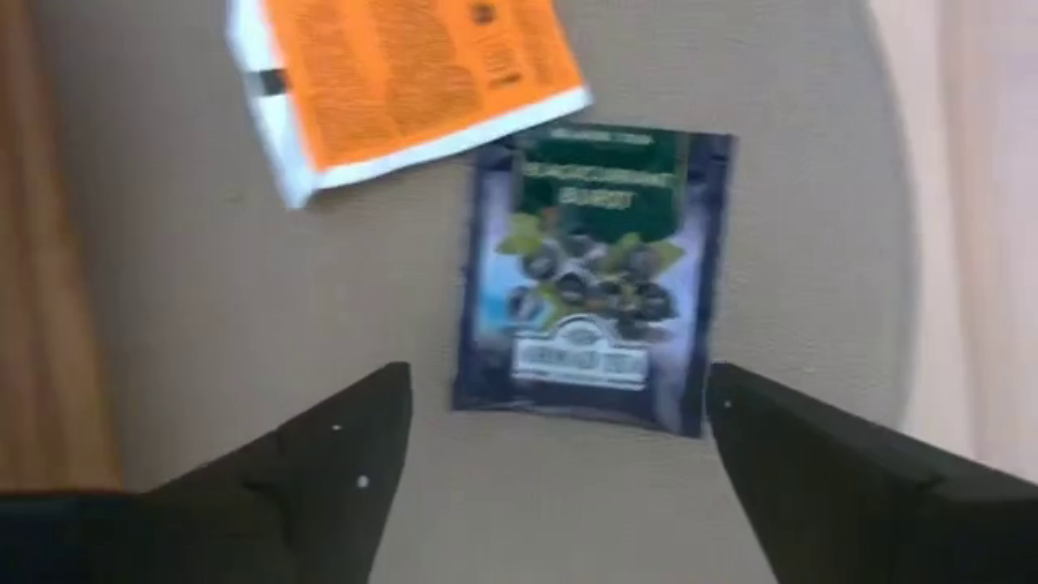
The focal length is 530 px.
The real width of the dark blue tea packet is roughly 0.063 m.
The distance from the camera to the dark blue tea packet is 0.132 m.
